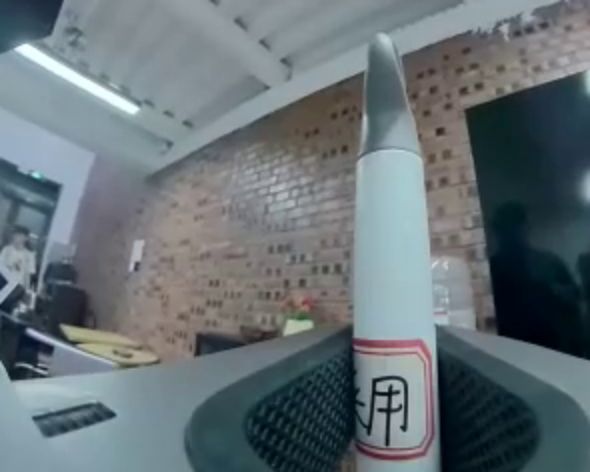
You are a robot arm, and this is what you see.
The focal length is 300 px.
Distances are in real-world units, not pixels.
1. I'm wondering how far the spot at (161, 131) is from the spot at (201, 293). Tell me briefly.
~2.27 m
2. More than 7 m between the camera and the spot at (143, 107)?
No.
3. How far does the camera sit from the spot at (441, 221)? Tell me briefly.
Maybe 1.17 m.
4. Which sits further from the lens, the spot at (339, 11) or the spot at (161, 131)? Answer in a sentence.
The spot at (161, 131) is farther.
5. How far from the camera would you say the spot at (201, 293) is? Answer in a sentence.
It's roughly 2.40 m from the lens.
6. Give the 3D distance separating the spot at (225, 171) and the spot at (441, 221). Tell me briefly.
Around 1.94 m, point to point.
7. Report the point-to-point distance between the spot at (561, 153) and the spot at (339, 11). Tell me briefly.
~1.95 m
8. Need depth of the spot at (225, 171) from the camera. Tell me briefly.
Somewhere near 2.60 m.
